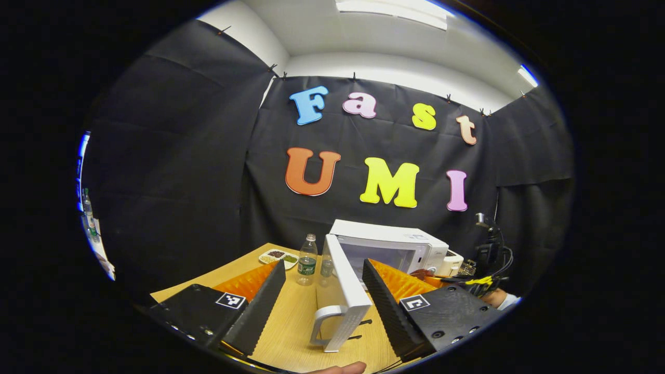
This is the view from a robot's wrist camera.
For this image, determine the depth of the surface at (265, 210). (in inches) Tell me briefly.
About 34.0 inches.
For this image, determine the depth of the surface at (471, 165). (in inches) Tell me briefly.
About 31.6 inches.
For this image, determine the depth of the surface at (402, 280). (in inches) Tell me briefly.
About 3.8 inches.
For this image, determine the depth of the surface at (370, 68). (in inches) Tell me briefly.
About 38.7 inches.
For this image, determine the depth of the surface at (273, 79). (in inches) Tell me briefly.
About 36.8 inches.
